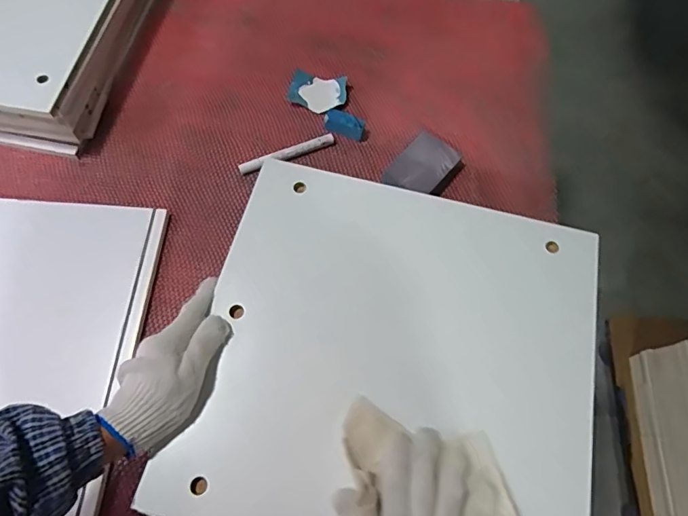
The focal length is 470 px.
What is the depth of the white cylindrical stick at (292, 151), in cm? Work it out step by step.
Edge pixels: (238, 170), (334, 138)
Actual size: about 14.8 cm
Apparent size = sqrt((334 - 238)^2 + (170 - 138)^2) = 101 px
Distance from the camera = focal length * actual size / apparent size = 470 * 14.8 / 101 = 68.9 cm
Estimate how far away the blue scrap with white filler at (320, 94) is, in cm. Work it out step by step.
Edge pixels: (287, 92), (347, 91)
Actual size: about 9.7 cm
Apparent size = sqrt((347 - 287)^2 + (92 - 91)^2) = 60 px
Distance from the camera = focal length * actual size / apparent size = 470 * 9.7 / 60 = 76.0 cm
